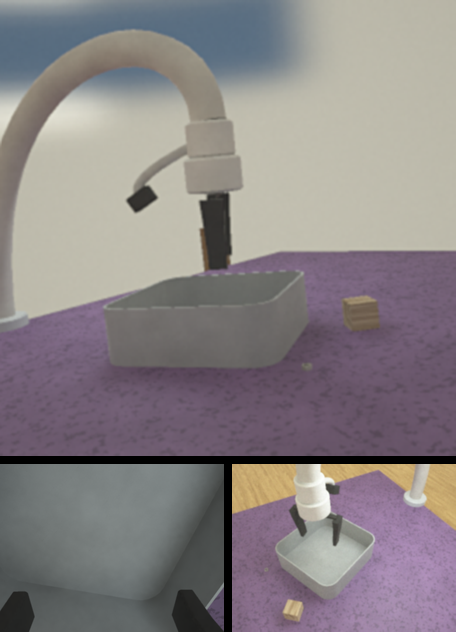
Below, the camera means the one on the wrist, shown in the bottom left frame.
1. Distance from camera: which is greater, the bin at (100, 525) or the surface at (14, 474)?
the bin at (100, 525)
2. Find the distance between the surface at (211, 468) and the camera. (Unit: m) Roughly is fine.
about 0.19 m
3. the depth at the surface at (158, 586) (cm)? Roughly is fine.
about 26 cm
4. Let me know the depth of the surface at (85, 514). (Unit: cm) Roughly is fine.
about 20 cm
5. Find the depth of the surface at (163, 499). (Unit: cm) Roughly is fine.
about 20 cm
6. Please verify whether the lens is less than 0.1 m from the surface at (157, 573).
no
